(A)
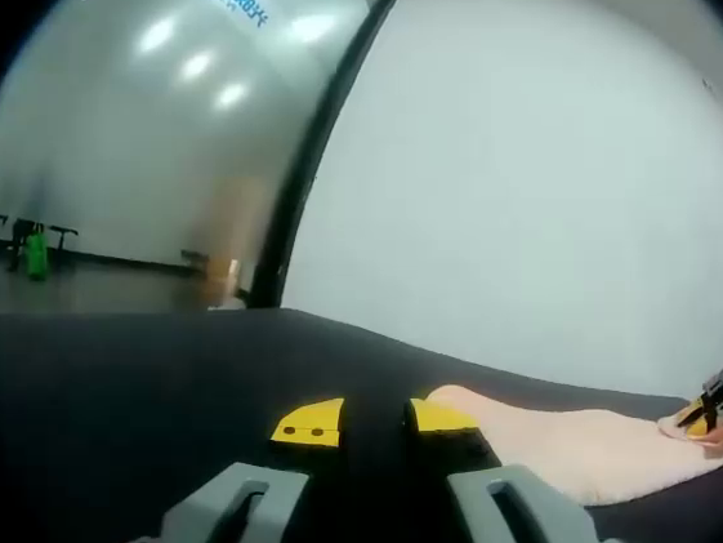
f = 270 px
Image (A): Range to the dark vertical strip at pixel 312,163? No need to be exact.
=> 0.66 meters
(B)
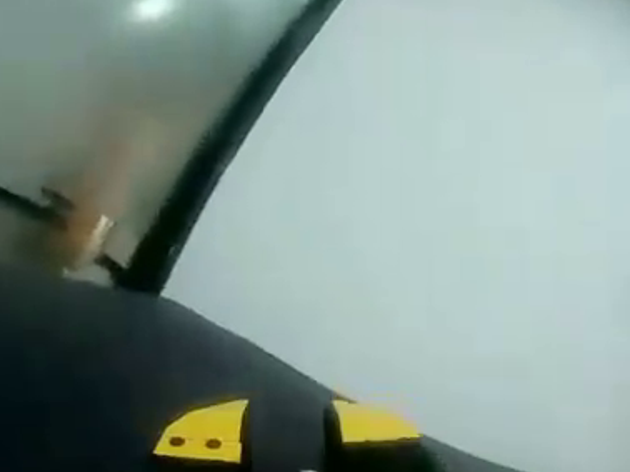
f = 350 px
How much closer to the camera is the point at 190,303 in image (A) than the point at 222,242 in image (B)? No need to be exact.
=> 0.17 meters
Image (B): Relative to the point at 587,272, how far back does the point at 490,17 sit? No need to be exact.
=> 0.18 meters
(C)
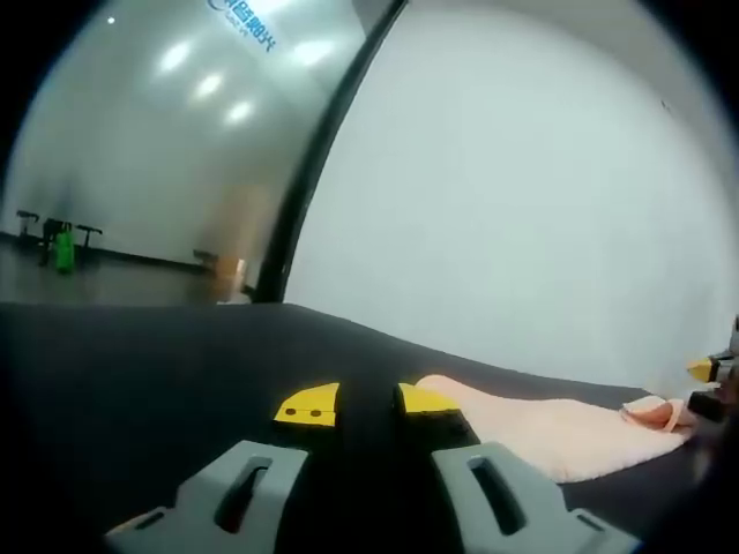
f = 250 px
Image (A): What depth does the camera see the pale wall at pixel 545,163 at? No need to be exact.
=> 0.49 meters
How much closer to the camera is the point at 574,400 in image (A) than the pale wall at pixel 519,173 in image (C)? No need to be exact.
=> 0.20 meters
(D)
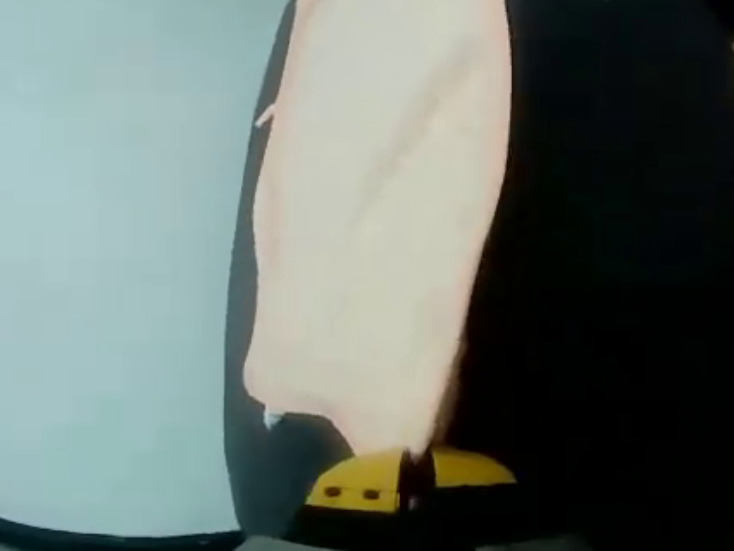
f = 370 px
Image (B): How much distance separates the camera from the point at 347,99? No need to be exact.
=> 0.68 meters
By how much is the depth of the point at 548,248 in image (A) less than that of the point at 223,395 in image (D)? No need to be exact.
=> 0.15 meters
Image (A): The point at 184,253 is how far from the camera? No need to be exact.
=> 0.43 meters
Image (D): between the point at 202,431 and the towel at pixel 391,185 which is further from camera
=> the point at 202,431
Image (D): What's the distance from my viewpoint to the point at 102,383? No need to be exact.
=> 0.50 meters
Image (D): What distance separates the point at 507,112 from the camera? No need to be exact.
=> 0.14 meters
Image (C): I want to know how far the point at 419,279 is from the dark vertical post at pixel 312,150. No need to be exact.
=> 0.48 meters
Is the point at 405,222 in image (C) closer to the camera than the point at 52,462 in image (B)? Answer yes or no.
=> no
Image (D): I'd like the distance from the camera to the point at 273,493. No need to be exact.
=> 0.37 meters
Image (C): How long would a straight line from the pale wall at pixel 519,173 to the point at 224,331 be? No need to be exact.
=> 0.71 meters
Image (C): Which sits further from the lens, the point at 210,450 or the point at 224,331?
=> the point at 224,331
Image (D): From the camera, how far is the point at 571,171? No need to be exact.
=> 0.12 meters
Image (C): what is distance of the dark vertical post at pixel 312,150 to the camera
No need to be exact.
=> 0.63 meters
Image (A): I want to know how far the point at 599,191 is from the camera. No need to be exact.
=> 0.44 meters
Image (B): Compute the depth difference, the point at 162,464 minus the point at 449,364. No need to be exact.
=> -0.47 meters
